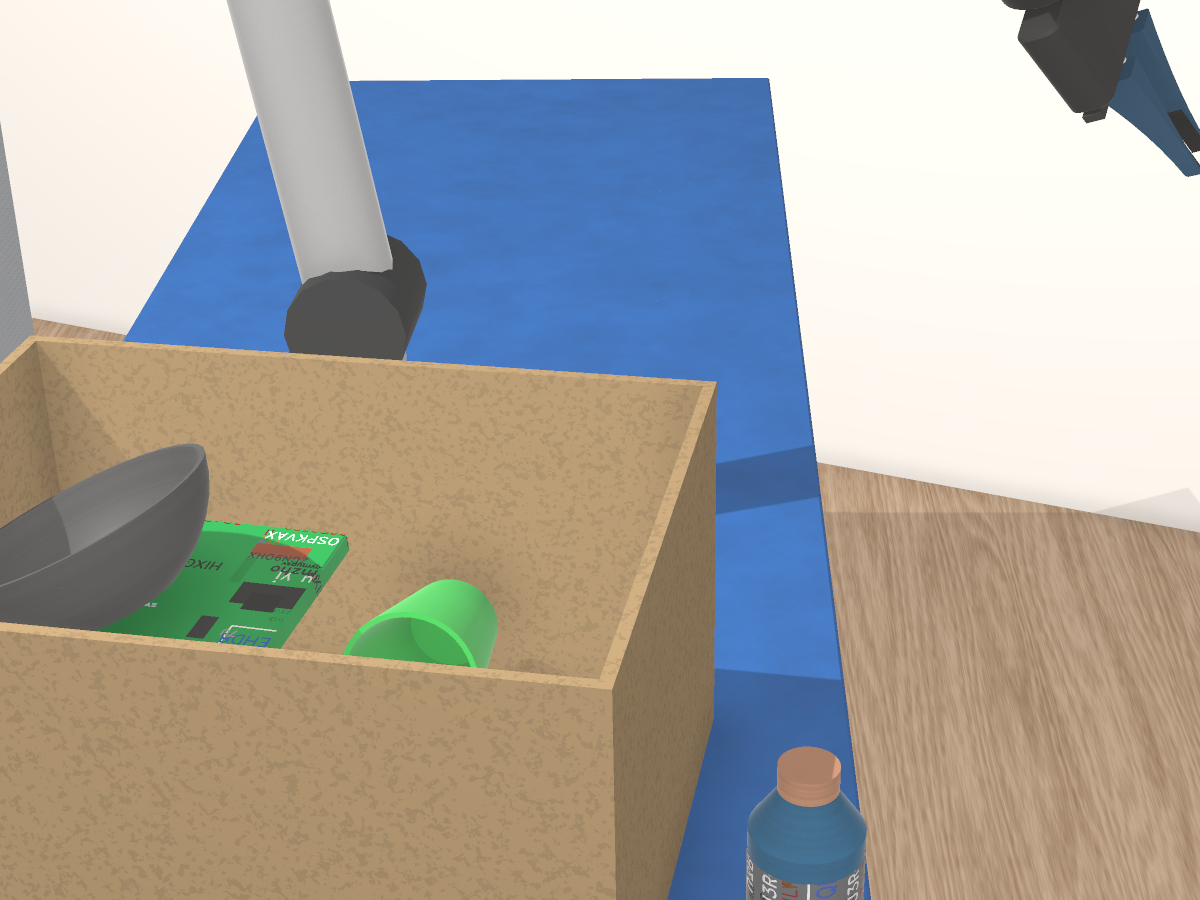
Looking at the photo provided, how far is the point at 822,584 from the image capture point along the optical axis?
1337mm

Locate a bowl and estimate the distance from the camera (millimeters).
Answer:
(114, 559), 996 millimeters

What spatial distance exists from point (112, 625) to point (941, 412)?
2443mm

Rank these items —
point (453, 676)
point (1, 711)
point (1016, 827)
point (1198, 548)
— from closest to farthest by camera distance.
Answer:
point (453, 676), point (1, 711), point (1016, 827), point (1198, 548)

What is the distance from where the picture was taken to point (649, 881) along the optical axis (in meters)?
0.991

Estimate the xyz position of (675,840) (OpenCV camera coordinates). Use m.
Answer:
(0.040, 0.206, 1.075)

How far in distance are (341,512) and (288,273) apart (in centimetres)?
69.1

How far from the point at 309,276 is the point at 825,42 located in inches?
80.11

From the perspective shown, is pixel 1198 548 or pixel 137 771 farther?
pixel 1198 548

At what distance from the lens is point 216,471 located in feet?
3.891

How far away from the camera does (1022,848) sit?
2.572 m

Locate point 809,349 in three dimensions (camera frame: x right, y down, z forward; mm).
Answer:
(352, -169, 3421)

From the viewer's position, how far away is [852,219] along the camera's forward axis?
3286 mm

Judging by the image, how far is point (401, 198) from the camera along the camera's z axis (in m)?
1.998

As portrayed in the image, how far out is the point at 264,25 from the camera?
47.43 inches

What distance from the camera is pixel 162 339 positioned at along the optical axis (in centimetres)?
170.7

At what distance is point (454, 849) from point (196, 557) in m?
0.301

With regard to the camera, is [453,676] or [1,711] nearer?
[453,676]
